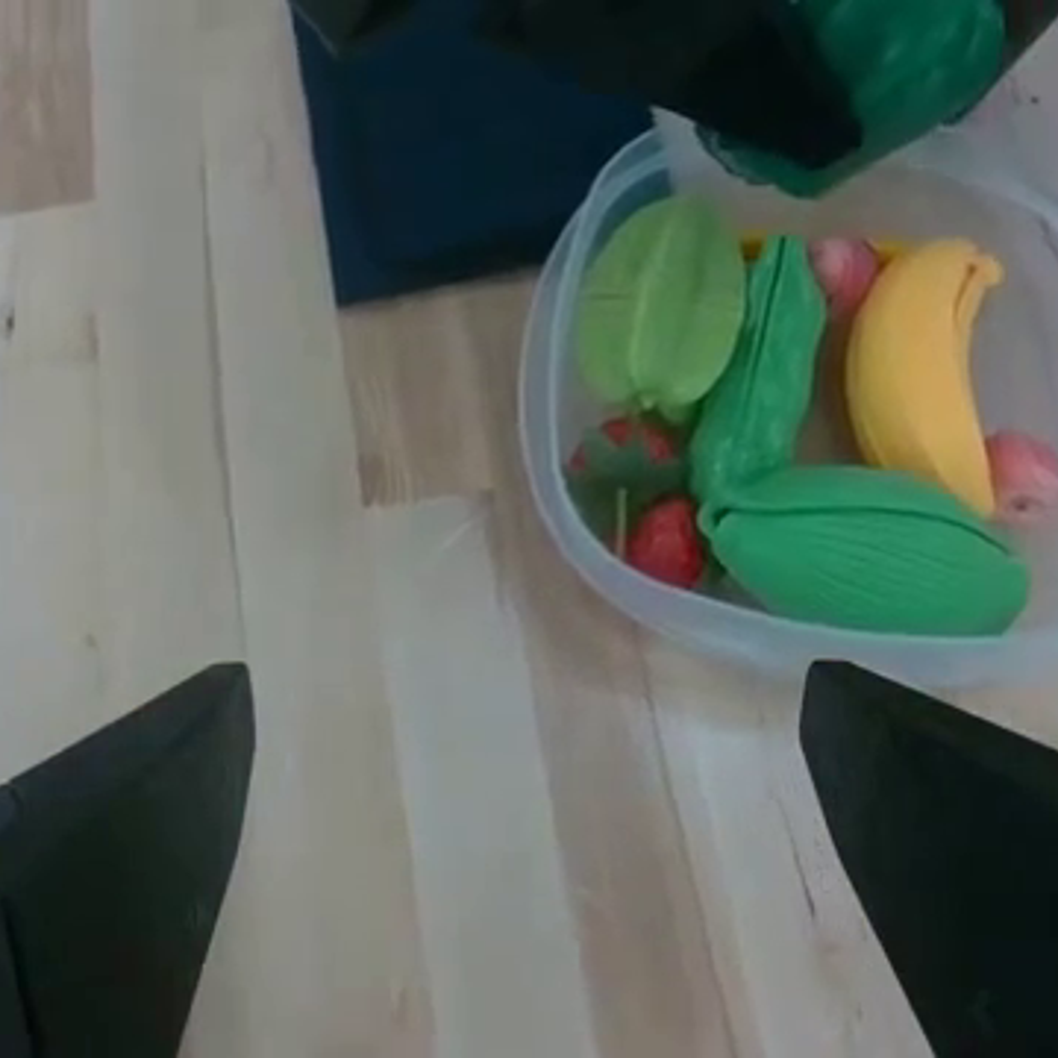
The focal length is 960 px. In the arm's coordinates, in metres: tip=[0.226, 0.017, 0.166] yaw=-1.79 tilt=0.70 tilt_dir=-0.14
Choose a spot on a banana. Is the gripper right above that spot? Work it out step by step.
Banana: at (912, 336)
Where the gripper would land: (521, 806)
Error right in the picture: about 0.120 m
Error up in the picture: about 0.132 m
Picture right, in the arm's axes = (cos(yaw), sin(yaw)) = (cos(-1.79), sin(-1.79)) = (-0.217, -0.976)
Picture up, in the arm's axes = (-sin(yaw), cos(yaw)) = (0.976, -0.217)
Move = error right * picture right + error up * picture up = 0.120 * (-0.217, -0.976) + 0.132 * (0.976, -0.217) = (0.103, -0.146) m
New position = tip + move = (0.226, 0.017) + (0.103, -0.146) = (0.329, -0.129) m
Length of the move = sqrt(0.103^2 + (-0.146)^2) = 0.179 m
Lined up (within 0.02 m)? 0.179 >= 0.02, so no
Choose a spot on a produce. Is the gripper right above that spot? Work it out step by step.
Produce: at (853, 545)
Where the gripper would land: (521, 806)
Error right in the picture: about 0.087 m
Error up in the picture: about 0.061 m
Picture right, in the arm's axes = (cos(yaw), sin(yaw)) = (cos(-1.79), sin(-1.79)) = (-0.217, -0.976)
Picture up, in the arm's axes = (-sin(yaw), cos(yaw)) = (0.976, -0.217)
Move = error right * picture right + error up * picture up = 0.087 * (-0.217, -0.976) + 0.061 * (0.976, -0.217) = (0.041, -0.098) m
New position = tip + move = (0.226, 0.017) + (0.041, -0.098) = (0.267, -0.081) m
Length of the move = sqrt(0.041^2 + (-0.098)^2) = 0.106 m
Lined up (within 0.02 m)? 0.106 >= 0.02, so no
